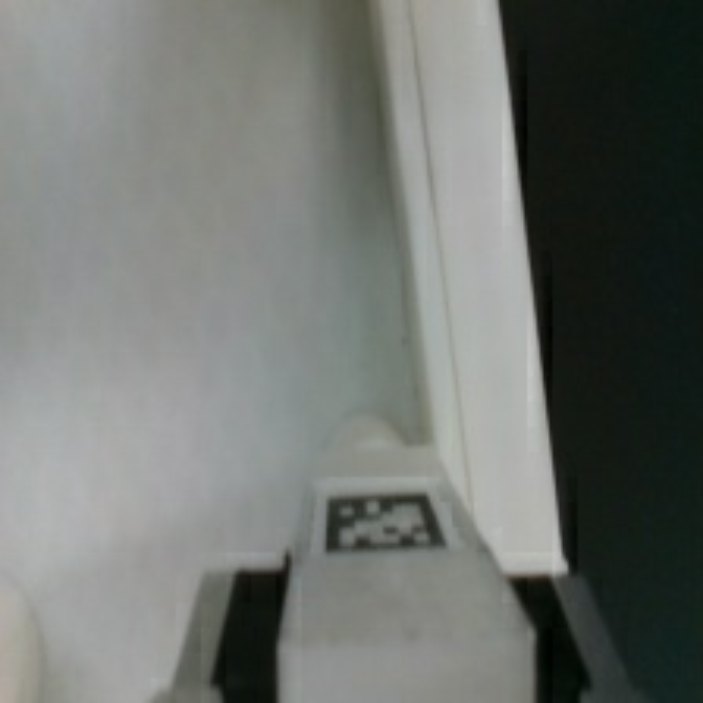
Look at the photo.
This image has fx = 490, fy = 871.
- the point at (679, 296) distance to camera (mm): 152
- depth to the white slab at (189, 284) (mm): 146
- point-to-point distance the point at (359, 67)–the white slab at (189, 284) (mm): 61
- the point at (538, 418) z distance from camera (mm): 125
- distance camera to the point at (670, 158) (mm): 150
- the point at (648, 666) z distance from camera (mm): 158
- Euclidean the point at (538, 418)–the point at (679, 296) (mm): 63
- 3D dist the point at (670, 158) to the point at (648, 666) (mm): 90
